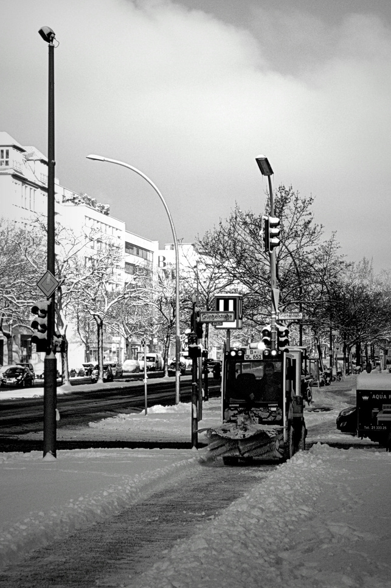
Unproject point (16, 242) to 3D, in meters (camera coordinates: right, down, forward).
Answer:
(-13.65, -3.91, 65.60)

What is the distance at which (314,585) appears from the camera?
679 cm

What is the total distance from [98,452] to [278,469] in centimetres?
416

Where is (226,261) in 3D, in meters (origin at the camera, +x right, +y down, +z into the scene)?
(1.48, -1.55, 40.91)

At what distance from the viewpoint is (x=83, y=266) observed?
74.3 m

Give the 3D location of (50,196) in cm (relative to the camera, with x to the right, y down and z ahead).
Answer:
(-273, -182, 1619)

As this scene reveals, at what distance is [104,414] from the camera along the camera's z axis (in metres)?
33.2

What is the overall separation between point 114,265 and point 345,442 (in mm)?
48024

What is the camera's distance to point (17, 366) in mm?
61821

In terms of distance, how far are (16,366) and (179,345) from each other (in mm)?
30142

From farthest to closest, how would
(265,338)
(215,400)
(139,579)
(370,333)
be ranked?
1. (370,333)
2. (215,400)
3. (265,338)
4. (139,579)

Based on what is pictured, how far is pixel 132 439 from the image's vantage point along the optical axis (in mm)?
22941

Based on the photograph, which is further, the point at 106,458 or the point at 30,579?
the point at 106,458

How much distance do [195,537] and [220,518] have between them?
3.84 feet

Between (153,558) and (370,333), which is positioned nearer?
(153,558)

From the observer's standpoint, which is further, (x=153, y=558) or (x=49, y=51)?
(x=49, y=51)

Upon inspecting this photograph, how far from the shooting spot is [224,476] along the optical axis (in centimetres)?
1493

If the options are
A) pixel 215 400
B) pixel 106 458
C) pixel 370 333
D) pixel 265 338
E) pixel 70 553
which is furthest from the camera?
pixel 370 333

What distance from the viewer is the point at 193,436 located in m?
18.7

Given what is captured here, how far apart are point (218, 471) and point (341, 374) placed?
61262mm

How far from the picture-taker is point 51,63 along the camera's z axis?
16.6m

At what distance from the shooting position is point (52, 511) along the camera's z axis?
33.0 ft

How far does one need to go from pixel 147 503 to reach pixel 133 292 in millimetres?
62153
